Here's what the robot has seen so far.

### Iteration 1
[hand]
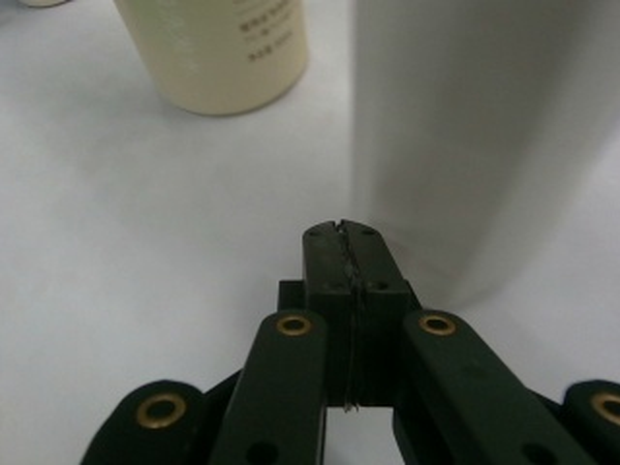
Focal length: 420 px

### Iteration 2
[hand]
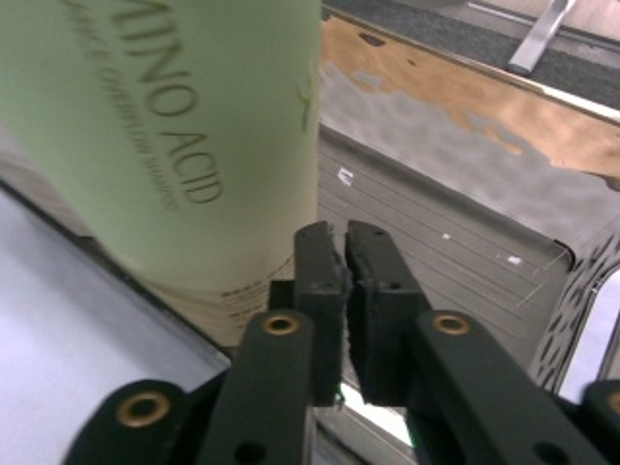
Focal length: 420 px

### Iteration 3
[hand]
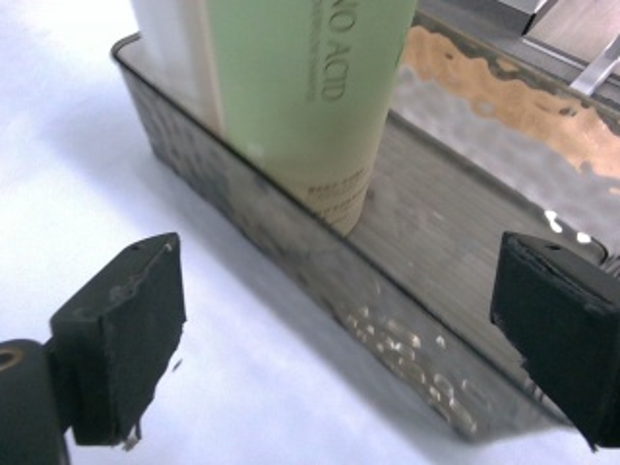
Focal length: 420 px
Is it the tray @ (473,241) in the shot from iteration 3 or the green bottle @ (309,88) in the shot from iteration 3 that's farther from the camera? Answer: tray
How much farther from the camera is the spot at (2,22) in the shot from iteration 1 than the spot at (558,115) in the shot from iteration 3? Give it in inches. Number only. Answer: 1.4
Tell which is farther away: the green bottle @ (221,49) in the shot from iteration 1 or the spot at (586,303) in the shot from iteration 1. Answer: green bottle @ (221,49) in the shot from iteration 1
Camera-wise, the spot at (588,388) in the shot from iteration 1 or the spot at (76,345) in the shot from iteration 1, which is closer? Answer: spot at (588,388) in the shot from iteration 1
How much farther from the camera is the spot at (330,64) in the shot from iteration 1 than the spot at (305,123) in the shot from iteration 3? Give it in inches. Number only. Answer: 2.1
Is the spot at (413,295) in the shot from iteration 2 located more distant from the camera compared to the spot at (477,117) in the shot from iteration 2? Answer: no
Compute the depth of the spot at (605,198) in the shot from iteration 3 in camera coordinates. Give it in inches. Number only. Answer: 9.3
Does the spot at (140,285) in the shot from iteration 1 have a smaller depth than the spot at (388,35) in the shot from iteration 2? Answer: yes
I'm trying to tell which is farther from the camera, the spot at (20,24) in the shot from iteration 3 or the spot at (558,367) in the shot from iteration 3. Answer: spot at (20,24) in the shot from iteration 3
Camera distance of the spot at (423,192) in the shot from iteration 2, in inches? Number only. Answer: 9.1
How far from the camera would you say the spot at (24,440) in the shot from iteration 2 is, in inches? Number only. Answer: 6.7
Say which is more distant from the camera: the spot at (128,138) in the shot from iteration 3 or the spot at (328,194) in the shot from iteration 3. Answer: spot at (128,138) in the shot from iteration 3
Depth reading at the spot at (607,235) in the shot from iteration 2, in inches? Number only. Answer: 7.3
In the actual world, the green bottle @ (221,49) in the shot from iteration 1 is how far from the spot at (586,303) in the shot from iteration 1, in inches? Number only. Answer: 6.2
